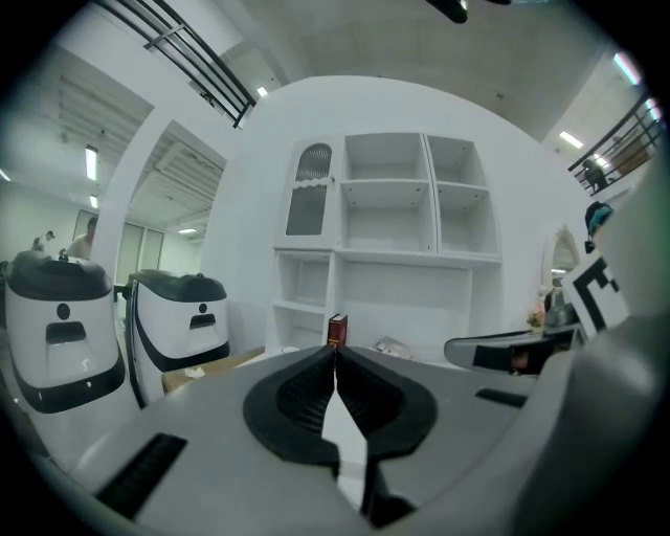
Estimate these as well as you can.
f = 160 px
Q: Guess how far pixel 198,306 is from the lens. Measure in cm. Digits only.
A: 68.0
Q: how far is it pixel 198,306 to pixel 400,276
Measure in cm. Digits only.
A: 108.7
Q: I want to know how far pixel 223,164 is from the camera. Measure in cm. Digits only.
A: 146.4
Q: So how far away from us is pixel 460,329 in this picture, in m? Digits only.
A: 0.664
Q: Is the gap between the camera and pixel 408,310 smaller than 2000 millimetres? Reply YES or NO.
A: YES
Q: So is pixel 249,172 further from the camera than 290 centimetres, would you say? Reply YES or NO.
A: NO
